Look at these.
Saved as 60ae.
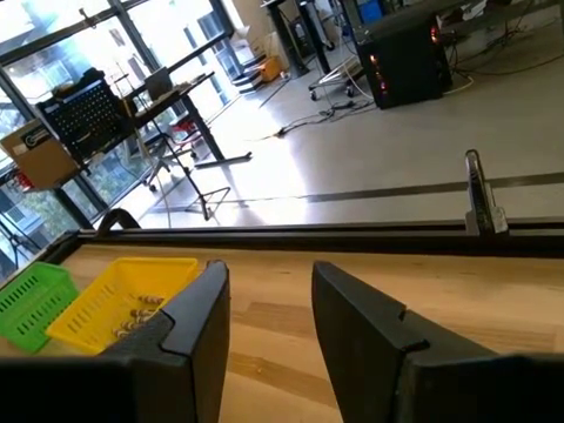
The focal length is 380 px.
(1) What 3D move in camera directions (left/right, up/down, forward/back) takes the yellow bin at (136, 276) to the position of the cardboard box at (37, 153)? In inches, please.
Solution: left 42.1 in, up 16.7 in and forward 70.1 in
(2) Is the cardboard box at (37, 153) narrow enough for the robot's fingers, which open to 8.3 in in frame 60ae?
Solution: no
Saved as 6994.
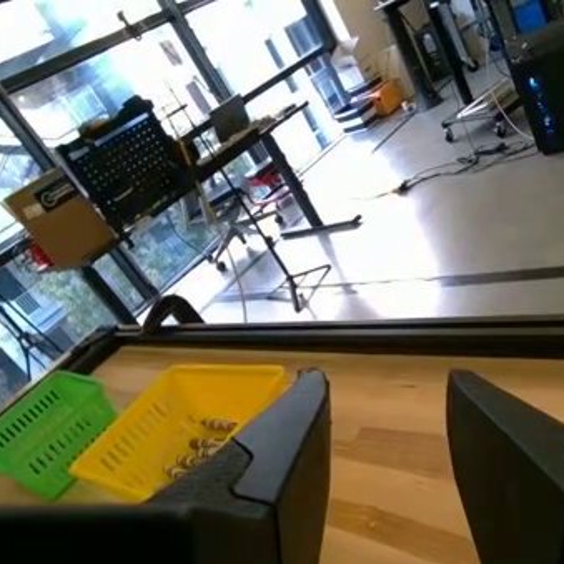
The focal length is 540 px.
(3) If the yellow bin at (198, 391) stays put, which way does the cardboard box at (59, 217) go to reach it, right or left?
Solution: right
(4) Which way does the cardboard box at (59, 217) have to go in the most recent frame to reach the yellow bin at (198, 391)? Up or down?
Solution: down
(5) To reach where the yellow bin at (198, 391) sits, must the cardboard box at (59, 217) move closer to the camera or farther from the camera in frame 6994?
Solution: closer
